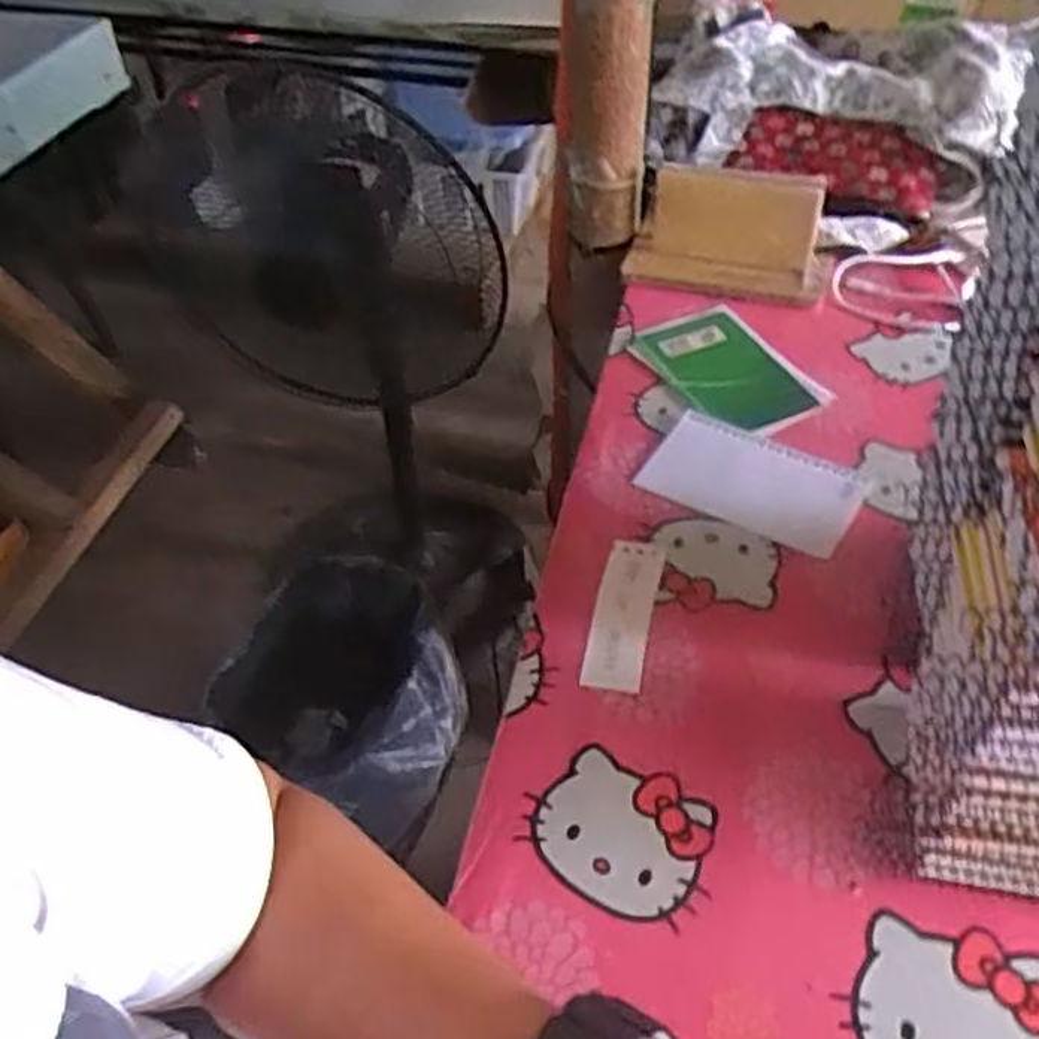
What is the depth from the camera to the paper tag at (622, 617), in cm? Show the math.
Edge pixels: (637, 541), (607, 691)
Real size parallel to the image plane ≈ 8.7 cm
Apparent size = √((637 - 607)² + (691 - 541)²) = 153 px
Focal length ≈ 950 px
Distance from the camera = focal length · real size / apparent size = 950 · 8.7 / 153 = 54.0 cm
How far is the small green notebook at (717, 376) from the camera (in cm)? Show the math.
Edge pixels: (628, 346), (831, 399)
Real size parallel to the image plane ≈ 15.2 cm
Apparent size = √((831 - 628)² + (399 - 346)²) = 210 px
Distance from the camera = focal length · real size / apparent size = 950 · 15.2 / 210 = 68.8 cm
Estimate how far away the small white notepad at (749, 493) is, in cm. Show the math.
Edge pixels: (654, 449), (852, 522)
Real size parallel to the image plane ≈ 13.4 cm
Apparent size = √((852 - 654)² + (522 - 449)²) = 211 px
Distance from the camera = focal length · real size / apparent size = 950 · 13.4 / 211 = 60.3 cm
